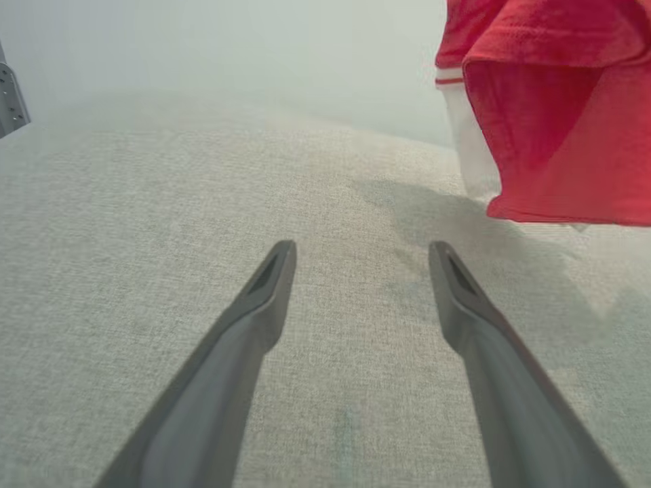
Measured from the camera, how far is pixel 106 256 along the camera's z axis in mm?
201

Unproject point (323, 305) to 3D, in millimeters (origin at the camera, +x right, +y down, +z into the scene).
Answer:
(-1, 36, 198)

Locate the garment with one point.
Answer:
(609, 122)

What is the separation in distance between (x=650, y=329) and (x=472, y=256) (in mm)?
144

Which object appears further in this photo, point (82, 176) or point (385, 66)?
point (385, 66)

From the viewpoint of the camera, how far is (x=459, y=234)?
0.267m

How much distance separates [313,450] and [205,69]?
71.5 centimetres

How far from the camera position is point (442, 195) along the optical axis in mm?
310

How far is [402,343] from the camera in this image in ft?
0.618

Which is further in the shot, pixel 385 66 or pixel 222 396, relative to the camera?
pixel 385 66

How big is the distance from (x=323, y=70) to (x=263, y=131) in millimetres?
379

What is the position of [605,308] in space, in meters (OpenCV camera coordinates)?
(0.214, 0.049, 0.233)

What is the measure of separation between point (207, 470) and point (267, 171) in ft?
0.837

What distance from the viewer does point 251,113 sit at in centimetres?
38.1

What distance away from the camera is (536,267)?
25.3 centimetres

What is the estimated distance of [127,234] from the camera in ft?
0.704

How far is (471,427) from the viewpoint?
0.535ft

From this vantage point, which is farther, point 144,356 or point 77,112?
point 77,112
